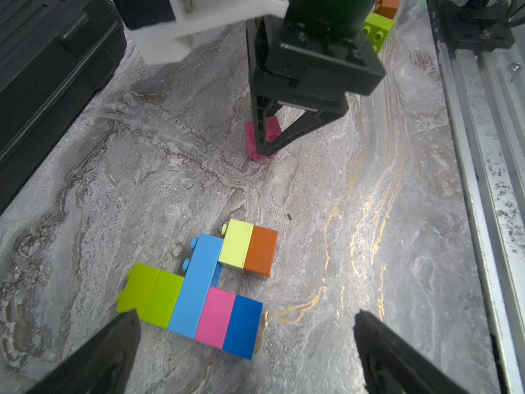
distance left right from fingers to the pink brick at <215, 317>? Answer: Left: 2.0 cm.
Quick check: fingertips to the pink brick at <215, 317>, along the approach axis, how far? Answer: 3.9 cm.
I want to know the distance between the gripper fingertips and the orange brick at <259, 261>. Answer: 7.0 cm.
Along the tool's pointing axis, how far past the tip is the blue brick at <204, 263>? Answer: 6.6 cm.
